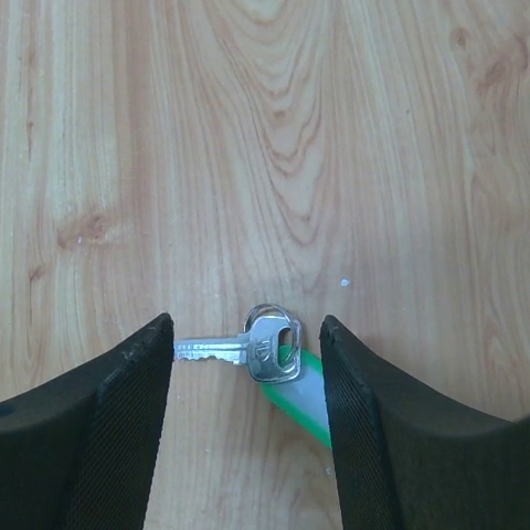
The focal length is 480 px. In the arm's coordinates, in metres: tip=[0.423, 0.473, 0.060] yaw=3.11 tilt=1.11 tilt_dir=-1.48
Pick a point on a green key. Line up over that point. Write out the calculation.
Green key: at (265, 347)
Spot straight below the gripper: (266, 331)
Offset right in the image ≈ 0.000 m
Offset up in the image ≈ -0.006 m
Image right, in the arm's axes = (cos(yaw), sin(yaw)) = (cos(3.11), sin(3.11)) = (-1.000, 0.032)
Image up, in the arm's axes = (-sin(yaw), cos(yaw)) = (-0.032, -1.000)
Move = offset right × image right + offset up × image up = 0.000 × (-1.000, 0.032) + (-0.006) × (-0.032, -1.000) = (0.000, 0.006) m
New position = tip + move = (0.423, 0.473) + (0.000, 0.006) = (0.423, 0.479) m
Distance to move = √(0.000² + 0.006²) = 0.006 m
Lined up before moving (within 0.02 m)? 0.006 < 0.02, so yes
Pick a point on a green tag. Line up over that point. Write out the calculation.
Green tag: at (304, 400)
Spot straight below the gripper: (266, 331)
Offset right in the image ≈ 0.014 m
Offset up in the image ≈ -0.025 m
Image right, in the arm's axes = (cos(yaw), sin(yaw)) = (cos(3.11), sin(3.11)) = (-1.000, 0.032)
Image up, in the arm's axes = (-sin(yaw), cos(yaw)) = (-0.032, -1.000)
Move = offset right × image right + offset up × image up = 0.014 × (-1.000, 0.032) + (-0.025) × (-0.032, -1.000) = (-0.013, 0.025) m
New position = tip + move = (0.423, 0.473) + (-0.013, 0.025) = (0.410, 0.498) m
Distance to move = √((-0.013)² + 0.025²) = 0.028 m
Lined up before moving (within 0.02 m)? 0.028 ≥ 0.02, so no
